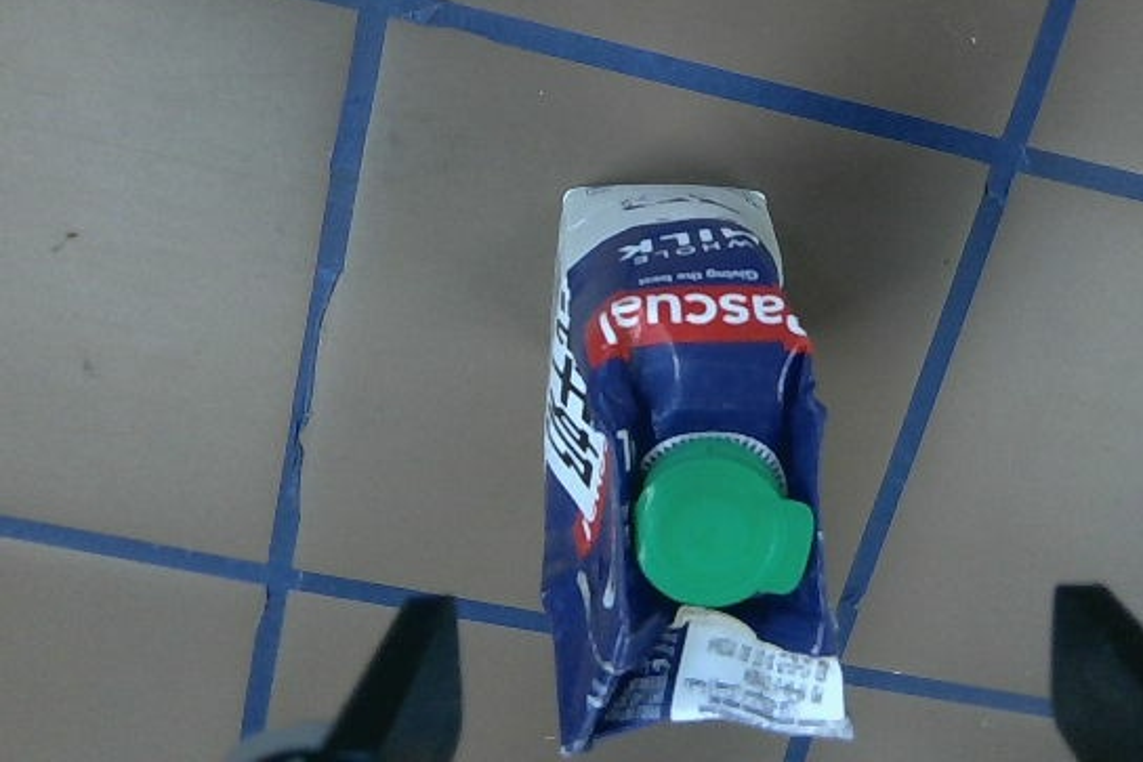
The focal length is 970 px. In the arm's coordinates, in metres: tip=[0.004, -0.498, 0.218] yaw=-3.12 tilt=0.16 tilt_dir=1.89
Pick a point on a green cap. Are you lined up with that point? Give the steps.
Green cap: at (721, 540)
Going straight down, the gripper lands at: (733, 530)
Gap right in the image ≈ -0.002 m
Gap up in the image ≈ -0.002 m
Image right, in the arm's axes = (cos(yaw), sin(yaw)) = (cos(-3.12), sin(-3.12)) = (-1.000, -0.022)
Image up, in the arm's axes = (-sin(yaw), cos(yaw)) = (0.022, -1.000)
Move = gap right · image right + gap up · image up = -0.002 · (-1.000, -0.022) + (-0.002) · (0.022, -1.000) = (0.002, 0.002) m
New position = tip + move = (0.004, -0.498) + (0.002, 0.002) = (0.006, -0.496) m
Distance to move = √(0.002² + 0.002²) = 0.003 m
Lined up (within 0.02 m)? 0.003 < 0.02, so yes
